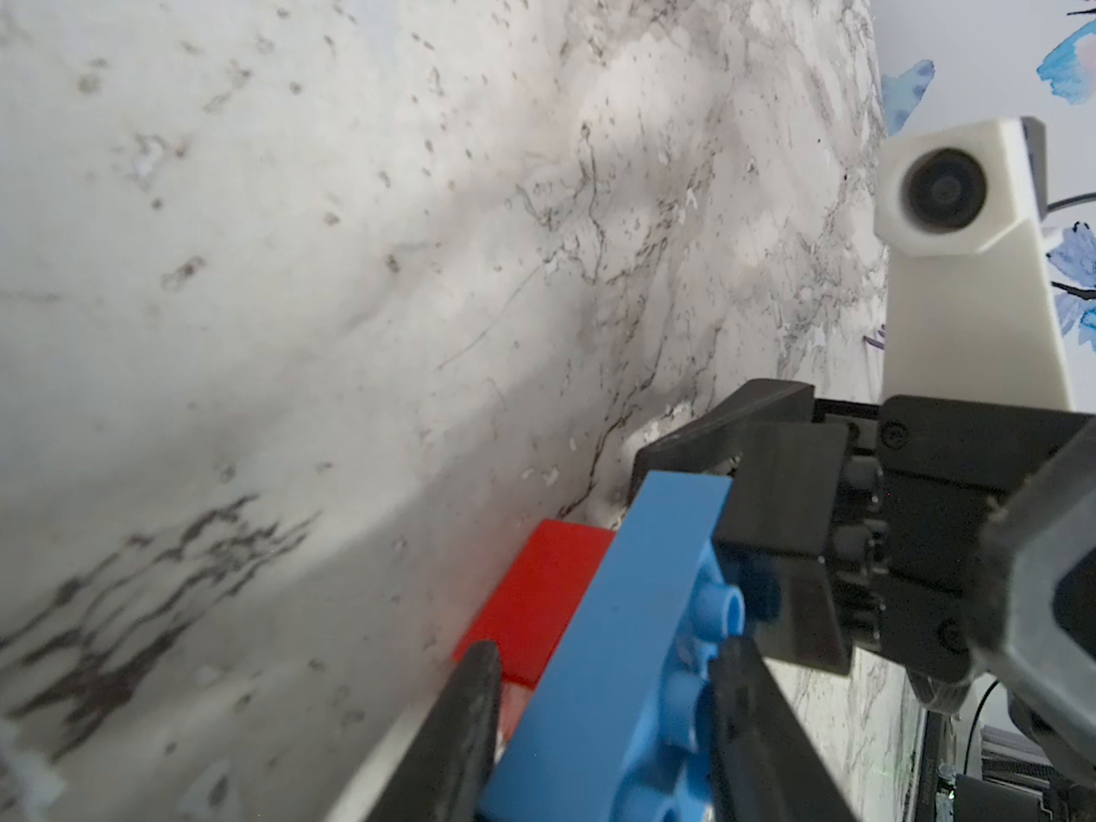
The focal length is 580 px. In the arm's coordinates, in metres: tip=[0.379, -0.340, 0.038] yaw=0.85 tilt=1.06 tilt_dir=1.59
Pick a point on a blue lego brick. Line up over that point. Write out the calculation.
Blue lego brick: pixel (601, 770)
Going straight down, the gripper lands at: (549, 649)
Error right in the image ~ -0.016 m, ignoring height (the point only appears right of the landing spot because of the viewpoint)
Error up in the image ~ -0.005 m
Image right, in the arm's axes = (cos(yaw), sin(yaw)) = (cos(0.85), sin(0.85)) = (0.660, 0.751)
Image up, in the arm's axes = (-sin(yaw), cos(yaw)) = (-0.751, 0.660)
Move = error right * image right + error up * image up = -0.016 * (0.660, 0.751) + (-0.005) * (-0.751, 0.660) = (-0.007, -0.015) m
New position = tip + move = (0.379, -0.340) + (-0.007, -0.015) = (0.372, -0.355) m
Distance to move = sqrt((-0.007)**2 + (-0.015)**2) = 0.017 m
Already lined up (within 0.02 m)? 0.017 < 0.02, so yes
